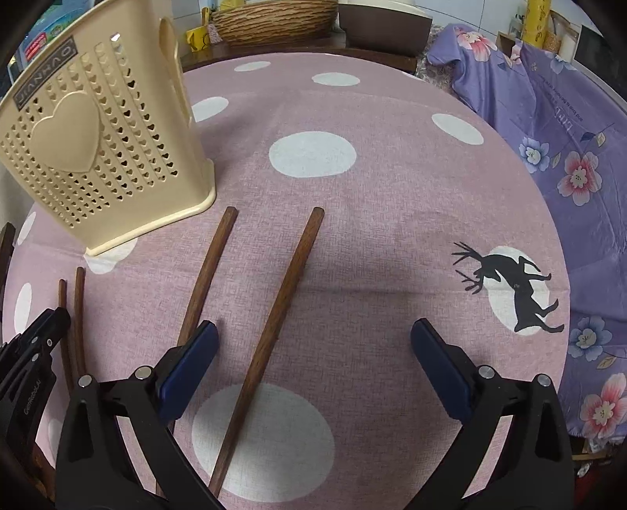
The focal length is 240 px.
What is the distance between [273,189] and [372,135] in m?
0.11

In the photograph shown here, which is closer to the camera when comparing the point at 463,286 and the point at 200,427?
the point at 200,427

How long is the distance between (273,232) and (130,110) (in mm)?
112

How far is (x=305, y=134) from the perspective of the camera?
7.85 inches

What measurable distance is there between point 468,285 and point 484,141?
0.679 feet

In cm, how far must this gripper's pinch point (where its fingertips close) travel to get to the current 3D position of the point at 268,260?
4.3

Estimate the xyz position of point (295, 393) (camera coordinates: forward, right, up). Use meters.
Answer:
(0.100, -0.009, -0.066)

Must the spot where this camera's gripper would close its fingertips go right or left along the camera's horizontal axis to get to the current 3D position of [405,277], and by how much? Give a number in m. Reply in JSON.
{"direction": "right", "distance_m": 0.050}

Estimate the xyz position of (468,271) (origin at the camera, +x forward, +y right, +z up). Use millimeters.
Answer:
(129, 96, -12)

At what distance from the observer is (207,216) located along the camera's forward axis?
0.15 m

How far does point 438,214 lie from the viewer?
15.2 cm

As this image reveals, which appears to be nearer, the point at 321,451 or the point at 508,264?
the point at 321,451

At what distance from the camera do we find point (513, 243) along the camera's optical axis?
0.14 metres

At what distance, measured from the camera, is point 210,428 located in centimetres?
8.8

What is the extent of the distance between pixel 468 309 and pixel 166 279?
183 mm

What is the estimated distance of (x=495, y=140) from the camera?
0.22 meters

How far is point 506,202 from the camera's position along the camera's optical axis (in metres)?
0.16

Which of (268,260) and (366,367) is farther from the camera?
(268,260)

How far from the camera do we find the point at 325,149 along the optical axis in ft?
0.61

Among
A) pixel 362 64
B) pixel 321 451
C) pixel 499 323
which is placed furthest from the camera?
pixel 362 64

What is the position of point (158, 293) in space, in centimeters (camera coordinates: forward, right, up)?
(12.5, -9.6, -2.5)

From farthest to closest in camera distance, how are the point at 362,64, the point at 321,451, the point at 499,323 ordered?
the point at 362,64
the point at 499,323
the point at 321,451

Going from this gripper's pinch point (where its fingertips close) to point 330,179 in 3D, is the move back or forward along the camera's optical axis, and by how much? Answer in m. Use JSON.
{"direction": "forward", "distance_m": 0.038}

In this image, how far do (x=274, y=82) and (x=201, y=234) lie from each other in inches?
10.56

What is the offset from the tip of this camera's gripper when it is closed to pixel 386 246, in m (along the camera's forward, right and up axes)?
(0.010, 0.042, 0.040)

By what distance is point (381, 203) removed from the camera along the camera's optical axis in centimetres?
15.7

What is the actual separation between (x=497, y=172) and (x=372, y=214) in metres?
0.16
